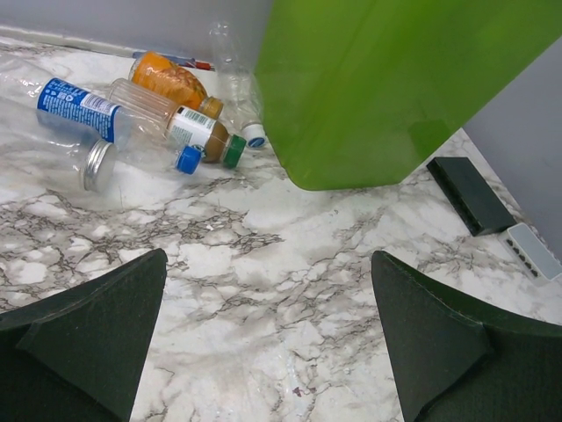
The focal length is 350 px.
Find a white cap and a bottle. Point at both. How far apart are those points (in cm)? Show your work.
White cap: pixel (255, 134), depth ≈ 48.0 cm
Bottle: pixel (156, 74), depth ≈ 42.9 cm
Offset across the image ≈ 13.6 cm
Depth offset = 48.0 − 42.9 = 5.1 cm
Total distance = √(offset across the image² + depth offset²) = √(13.6² + 5.1²) = 14.5 cm
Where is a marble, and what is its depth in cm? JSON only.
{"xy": [268, 333], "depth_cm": 35.2}
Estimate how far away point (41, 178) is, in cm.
35.5
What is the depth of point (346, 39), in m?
0.34
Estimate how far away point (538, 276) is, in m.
0.56
